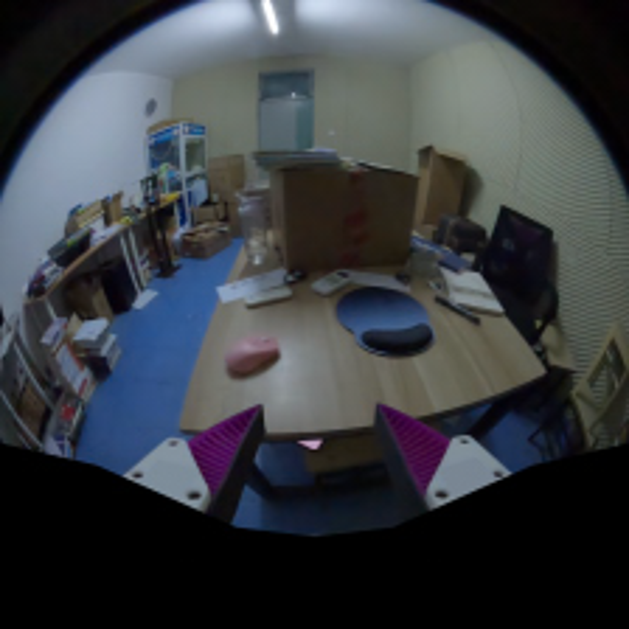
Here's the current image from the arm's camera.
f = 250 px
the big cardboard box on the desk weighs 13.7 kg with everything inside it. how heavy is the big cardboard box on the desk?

it weighs 13.7 kg.

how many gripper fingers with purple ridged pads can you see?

two

Is distance camera to the mouse near <254, 358> smaller than 10in? Answer yes or no.

no

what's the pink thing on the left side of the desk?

a computer mouse

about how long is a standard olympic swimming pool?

an olympic swimming pool is 50 metres long.

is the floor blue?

yes, it is

